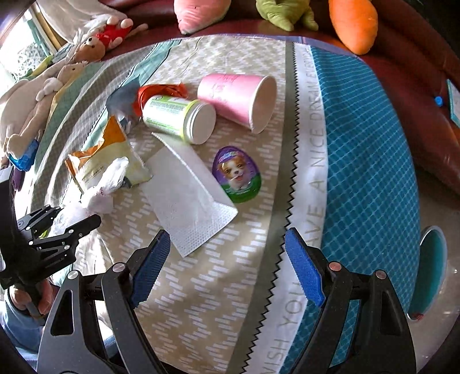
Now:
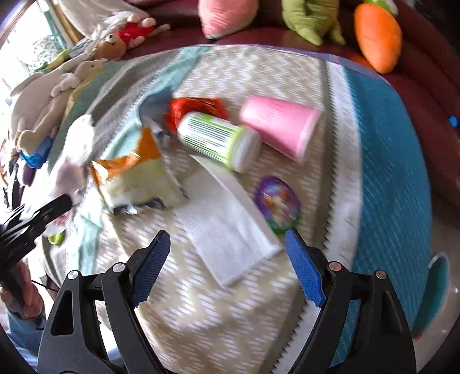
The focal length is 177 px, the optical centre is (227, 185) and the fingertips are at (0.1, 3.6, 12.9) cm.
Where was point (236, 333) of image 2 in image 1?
[202, 309]
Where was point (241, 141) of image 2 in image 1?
[192, 112]
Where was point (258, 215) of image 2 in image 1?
[215, 182]
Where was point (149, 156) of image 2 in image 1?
[114, 140]
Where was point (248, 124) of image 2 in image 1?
[204, 99]
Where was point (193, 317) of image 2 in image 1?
[159, 292]
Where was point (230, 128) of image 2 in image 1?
[183, 103]
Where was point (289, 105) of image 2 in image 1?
[240, 76]
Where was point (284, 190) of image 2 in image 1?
[239, 156]
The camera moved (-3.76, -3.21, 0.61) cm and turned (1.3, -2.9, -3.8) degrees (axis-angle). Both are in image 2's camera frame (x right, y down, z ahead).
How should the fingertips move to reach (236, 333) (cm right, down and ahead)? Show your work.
In image 1: (202, 309)
Lens distortion: too large to triangulate
Depth by eye ≈ 14.9 cm
Right of the camera ≈ 1.0 cm
Down from the camera ≈ 16.9 cm
Offset = (right, down, depth) - fingertips = (1.0, 16.9, 14.9) - (0.1, 3.6, 12.9) = (0.9, 13.3, 2.0) cm
Would closing now pinch that exact spot? no
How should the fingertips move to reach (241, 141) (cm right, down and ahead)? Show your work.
In image 1: (192, 112)
Lens distortion: too large to triangulate
Depth by eye ≈ 17.6 cm
Right of the camera ≈ 1.5 cm
Down from the camera ≈ -4.5 cm
Offset = (right, down, depth) - fingertips = (1.5, -4.5, 17.6) - (0.1, 3.6, 12.9) = (1.4, -8.1, 4.7) cm
Would closing now pinch that exact spot? no
